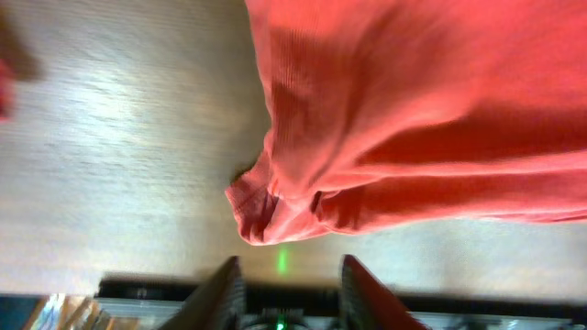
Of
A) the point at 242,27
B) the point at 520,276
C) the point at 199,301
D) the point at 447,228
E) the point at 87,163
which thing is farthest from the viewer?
the point at 520,276

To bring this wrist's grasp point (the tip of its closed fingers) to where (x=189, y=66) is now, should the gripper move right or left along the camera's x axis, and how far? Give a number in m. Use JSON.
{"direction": "left", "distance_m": 0.047}

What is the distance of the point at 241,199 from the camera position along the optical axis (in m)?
0.190

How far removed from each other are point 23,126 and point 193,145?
0.305 ft

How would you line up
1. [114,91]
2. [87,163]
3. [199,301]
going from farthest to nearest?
[87,163], [114,91], [199,301]

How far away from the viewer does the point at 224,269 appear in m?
0.082

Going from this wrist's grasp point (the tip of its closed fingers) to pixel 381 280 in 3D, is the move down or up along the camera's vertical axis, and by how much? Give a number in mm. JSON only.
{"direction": "down", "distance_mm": 89}

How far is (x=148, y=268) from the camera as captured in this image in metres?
0.299

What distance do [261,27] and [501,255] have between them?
0.938 feet

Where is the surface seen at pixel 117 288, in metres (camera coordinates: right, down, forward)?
(-0.192, 0.134, 0.321)

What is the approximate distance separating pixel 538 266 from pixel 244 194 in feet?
0.962

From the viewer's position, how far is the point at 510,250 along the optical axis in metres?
0.260

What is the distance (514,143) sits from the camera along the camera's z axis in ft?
0.490

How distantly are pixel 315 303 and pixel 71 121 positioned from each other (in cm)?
28.6

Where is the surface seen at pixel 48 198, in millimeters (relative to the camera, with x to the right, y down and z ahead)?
(-178, 24, 213)

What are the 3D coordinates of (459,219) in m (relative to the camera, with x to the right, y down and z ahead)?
(0.125, 0.041, 0.225)

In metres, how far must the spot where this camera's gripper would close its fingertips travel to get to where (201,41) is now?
0.100

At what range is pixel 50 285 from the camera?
340 mm

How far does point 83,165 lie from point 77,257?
0.152m

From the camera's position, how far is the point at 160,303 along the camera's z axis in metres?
0.321

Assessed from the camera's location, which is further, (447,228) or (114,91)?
(447,228)

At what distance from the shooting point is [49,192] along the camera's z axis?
0.684 ft

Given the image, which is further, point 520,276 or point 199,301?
point 520,276

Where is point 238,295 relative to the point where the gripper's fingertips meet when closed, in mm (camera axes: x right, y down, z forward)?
(-15, 5, -8)

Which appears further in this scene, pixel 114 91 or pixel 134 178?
pixel 134 178

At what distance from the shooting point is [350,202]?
18.2cm

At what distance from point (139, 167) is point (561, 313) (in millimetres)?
490
